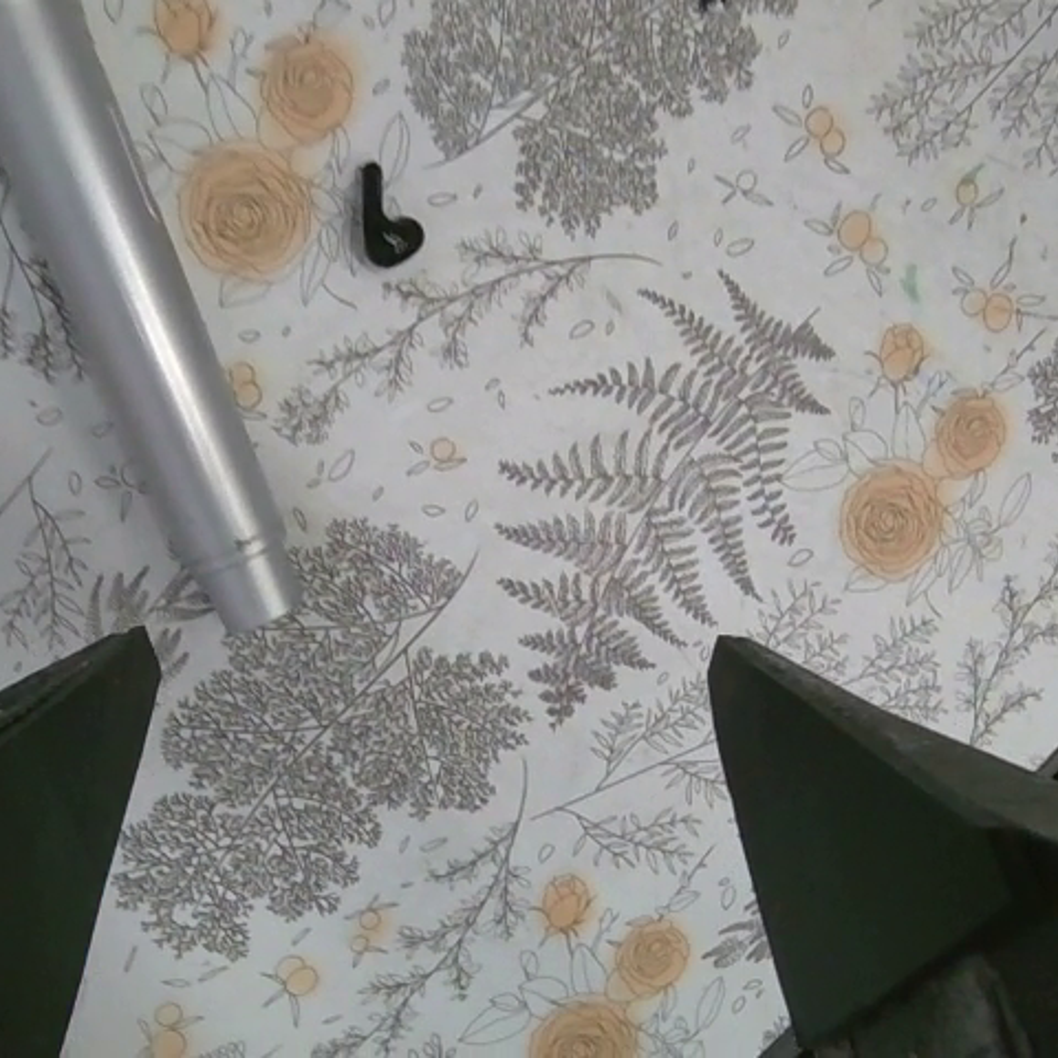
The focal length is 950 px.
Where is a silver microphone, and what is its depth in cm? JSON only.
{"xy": [29, 76], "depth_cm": 23.8}
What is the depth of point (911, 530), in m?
0.329
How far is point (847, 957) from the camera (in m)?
0.098
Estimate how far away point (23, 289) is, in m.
0.275
